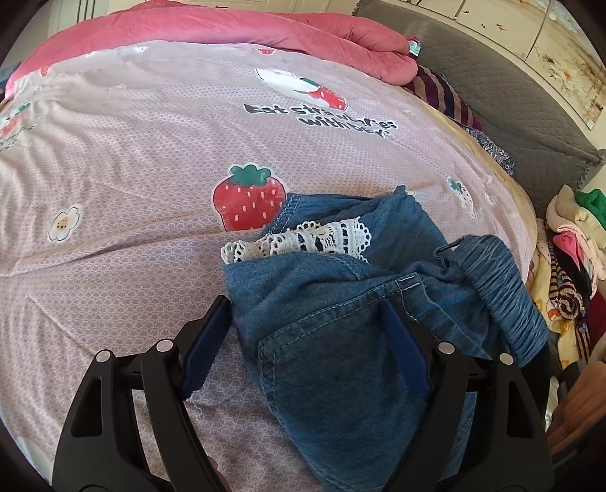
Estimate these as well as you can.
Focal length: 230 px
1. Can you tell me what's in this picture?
A black two-fingered gripper is at a blue denim garment with white lace trim on a bed with a strawberry-print sheet, with a pink cover, a grey headboard and a pile of clothes beyond.
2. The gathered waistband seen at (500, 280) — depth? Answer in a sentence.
The camera is separated from the gathered waistband seen at (500, 280) by 9.4cm.
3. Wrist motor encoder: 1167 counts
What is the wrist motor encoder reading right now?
1167 counts.
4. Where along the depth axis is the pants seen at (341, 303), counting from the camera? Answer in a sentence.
From the viewpoint of this photo, the pants seen at (341, 303) is 9.3cm away.
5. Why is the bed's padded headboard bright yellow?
It isn't yellow; it's grey.
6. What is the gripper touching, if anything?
A blue denim garment.
